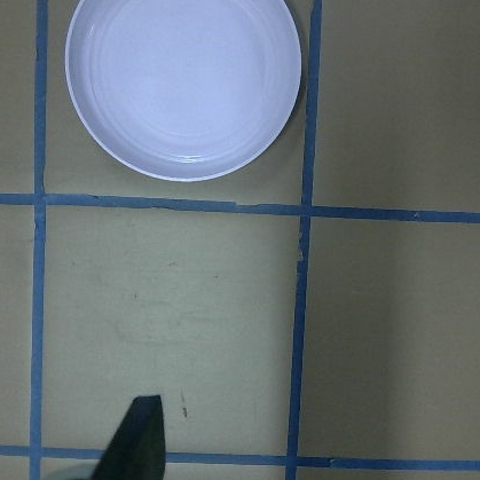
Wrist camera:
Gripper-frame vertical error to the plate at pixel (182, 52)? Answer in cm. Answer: 16.5cm up
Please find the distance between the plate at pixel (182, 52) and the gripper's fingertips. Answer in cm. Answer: 38.3cm
